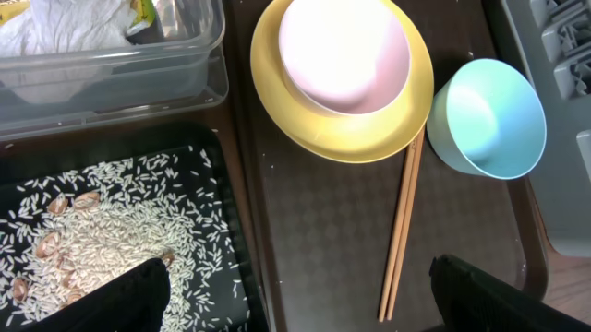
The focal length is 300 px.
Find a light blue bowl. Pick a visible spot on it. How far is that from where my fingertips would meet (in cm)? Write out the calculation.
Where the fingertips would meet: at (294, 272), depth: about 9.5 cm
Light blue bowl: at (487, 120), depth: about 33.3 cm
Forward = object depth - fingertip depth = 33.3 - 9.5 = 23.8 cm
Right of the fingertips: about 21.3 cm
Down from the fingertips: about -8.6 cm
Distance = sqrt(forward^2 + right^2 + down^2) = sqrt(23.8^2 + 21.3^2 + (-8.6)^2) = 33.1 cm
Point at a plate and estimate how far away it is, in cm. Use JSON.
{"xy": [347, 138], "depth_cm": 29.3}
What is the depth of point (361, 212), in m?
0.29
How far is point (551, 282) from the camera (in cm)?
32.7
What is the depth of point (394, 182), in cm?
30.0
